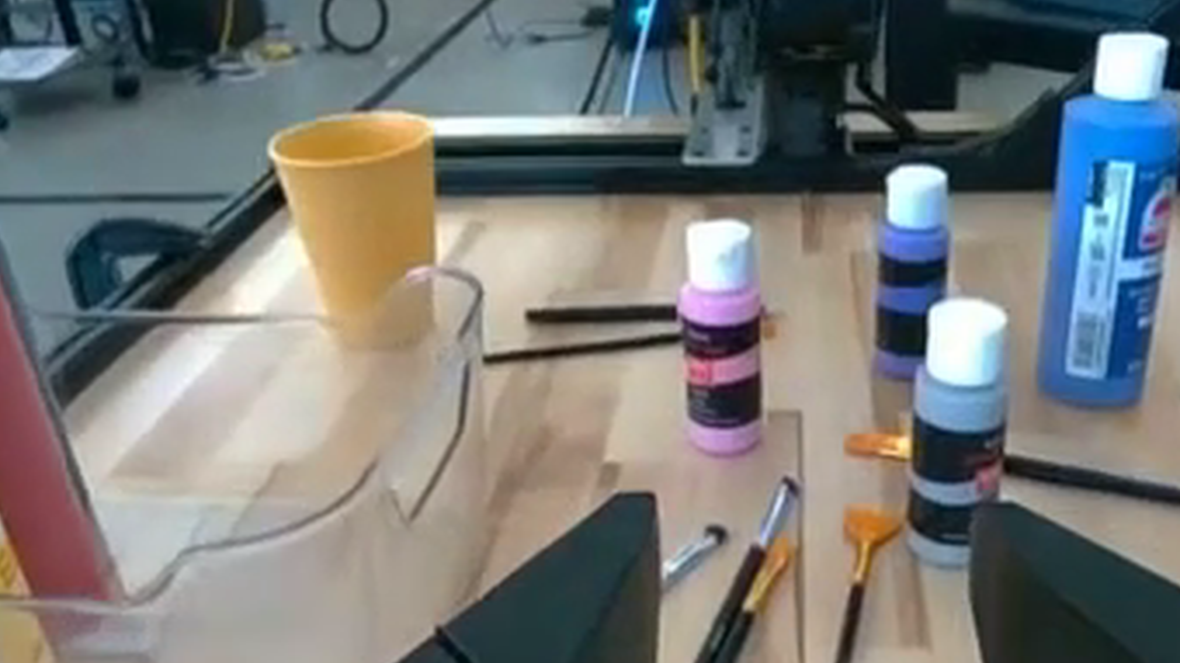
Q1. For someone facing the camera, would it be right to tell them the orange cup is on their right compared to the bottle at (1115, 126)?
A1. Yes

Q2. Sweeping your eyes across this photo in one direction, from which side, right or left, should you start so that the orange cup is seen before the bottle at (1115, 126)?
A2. Left

